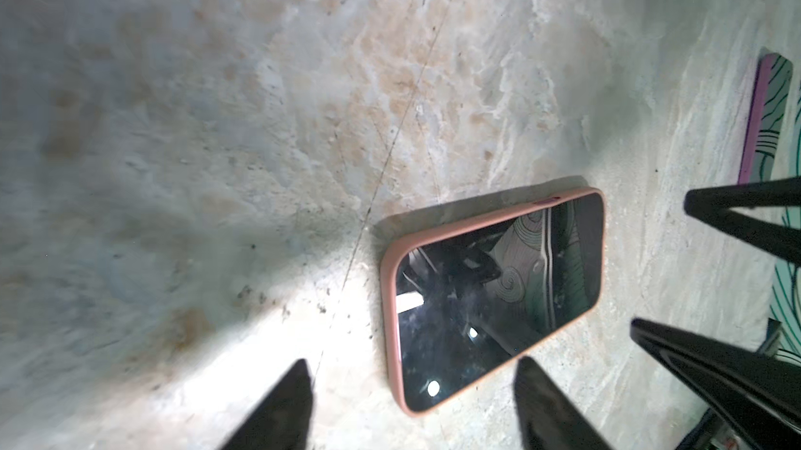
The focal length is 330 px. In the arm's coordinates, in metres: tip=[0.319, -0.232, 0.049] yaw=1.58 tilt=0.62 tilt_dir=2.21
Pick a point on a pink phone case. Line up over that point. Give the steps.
Pink phone case: at (390, 304)
Going straight down, the gripper lands at: (355, 310)
Error right in the picture ≈ 0.011 m
Error up in the picture ≈ 0.004 m
Picture right, in the arm's axes = (cos(yaw), sin(yaw)) = (cos(1.58), sin(1.58)) = (-0.009, 1.000)
Picture up, in the arm's axes = (-sin(yaw), cos(yaw)) = (-1.000, -0.009)
Move = error right * picture right + error up * picture up = 0.011 * (-0.009, 1.000) + 0.004 * (-1.000, -0.009) = (-0.004, 0.011) m
New position = tip + move = (0.319, -0.232) + (-0.004, 0.011) = (0.315, -0.221) m
Distance to move = sqrt((-0.004)^2 + 0.011^2) = 0.012 m
Lined up before moving (within 0.02 m)? 0.012 < 0.02, so yes
